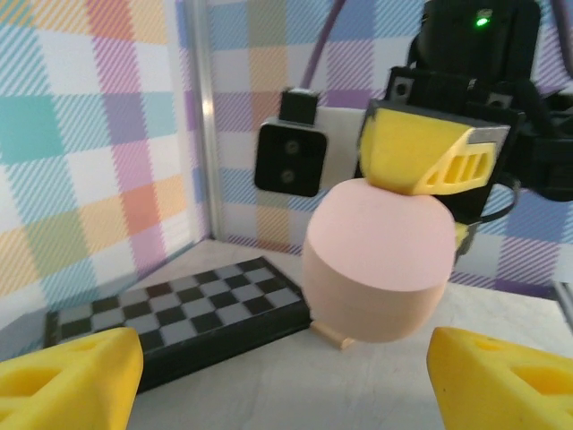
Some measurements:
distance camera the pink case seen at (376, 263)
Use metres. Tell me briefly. Its depth is about 0.086 m.
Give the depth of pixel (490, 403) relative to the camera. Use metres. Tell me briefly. About 0.067 m.
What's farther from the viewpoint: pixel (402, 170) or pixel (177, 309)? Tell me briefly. Pixel (177, 309) lies farther out.
